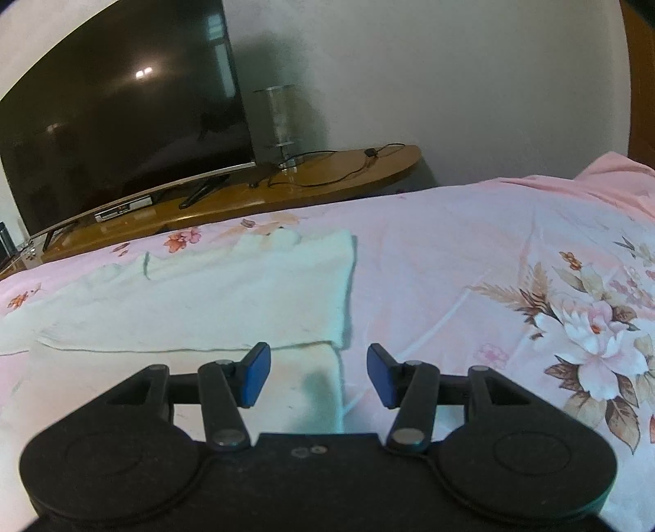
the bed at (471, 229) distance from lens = 12.2 inches
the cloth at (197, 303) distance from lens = 10.8 inches
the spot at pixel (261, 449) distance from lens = 2.1 inches
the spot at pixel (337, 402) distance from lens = 6.8 inches
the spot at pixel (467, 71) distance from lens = 32.0 inches
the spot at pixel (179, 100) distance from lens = 26.9 inches
